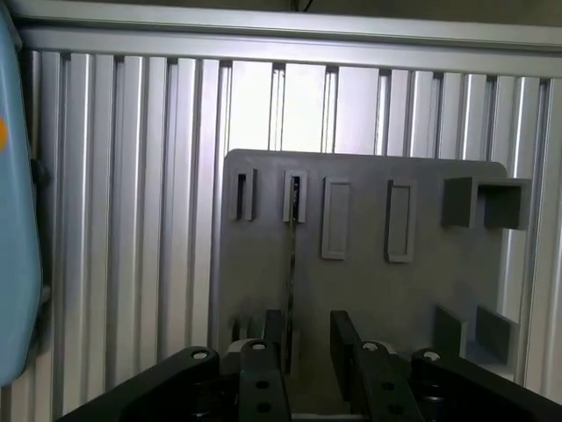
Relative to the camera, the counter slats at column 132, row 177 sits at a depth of 259 mm.
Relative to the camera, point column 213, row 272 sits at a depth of 263 mm.
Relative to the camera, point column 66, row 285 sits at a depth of 262 mm.
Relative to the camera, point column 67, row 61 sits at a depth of 261 mm.
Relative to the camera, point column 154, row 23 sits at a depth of 253 mm.
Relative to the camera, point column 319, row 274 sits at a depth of 254 mm.
